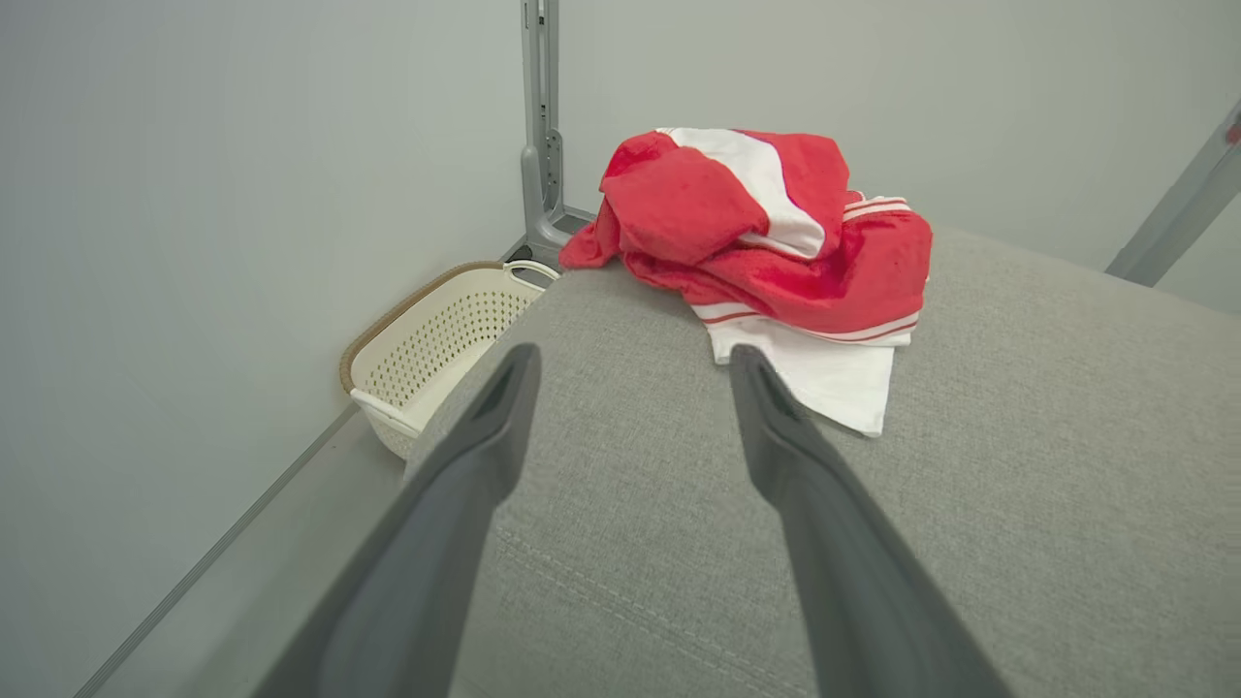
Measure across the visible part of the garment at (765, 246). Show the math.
Actual size ≈ 25.7 cm
Edge pixels: (608, 166), (917, 323)
Size in pixels = √((917 − 608)² + (323 − 166)²) = 347 px
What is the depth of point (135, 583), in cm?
39.4
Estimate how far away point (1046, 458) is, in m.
0.26
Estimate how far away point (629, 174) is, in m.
0.37
